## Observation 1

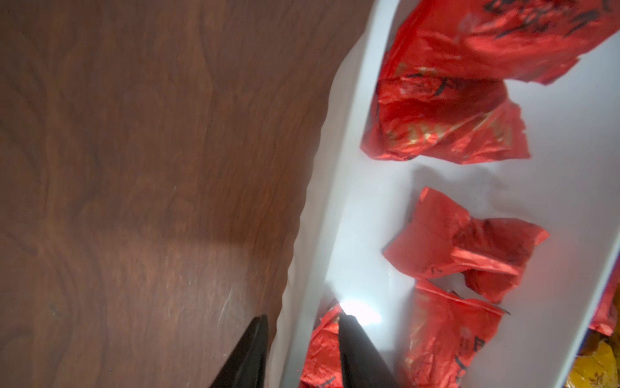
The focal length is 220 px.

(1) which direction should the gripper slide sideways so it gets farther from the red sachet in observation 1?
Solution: Left.
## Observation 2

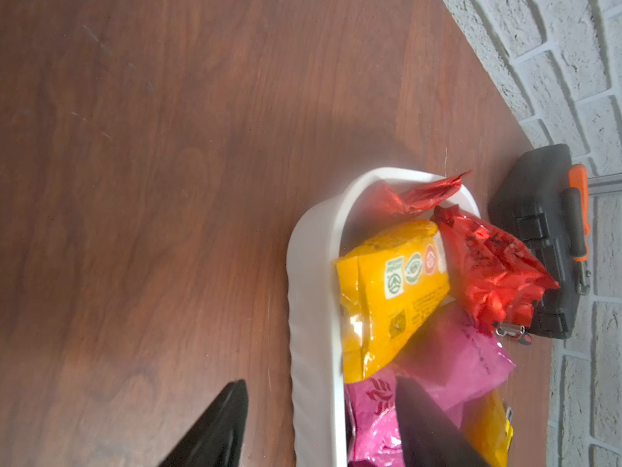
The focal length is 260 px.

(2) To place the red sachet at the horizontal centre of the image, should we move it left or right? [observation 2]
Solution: Left.
